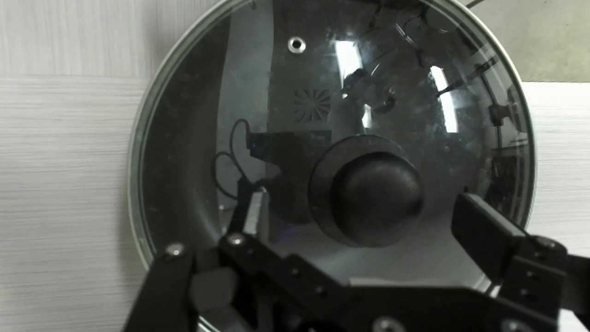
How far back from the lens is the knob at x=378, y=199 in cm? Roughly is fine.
Roughly 16 cm
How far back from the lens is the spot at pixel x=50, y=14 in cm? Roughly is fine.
Roughly 28 cm
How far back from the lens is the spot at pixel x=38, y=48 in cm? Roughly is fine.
Roughly 28 cm
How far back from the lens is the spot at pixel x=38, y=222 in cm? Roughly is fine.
Roughly 29 cm
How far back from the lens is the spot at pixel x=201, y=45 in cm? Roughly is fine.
Roughly 20 cm
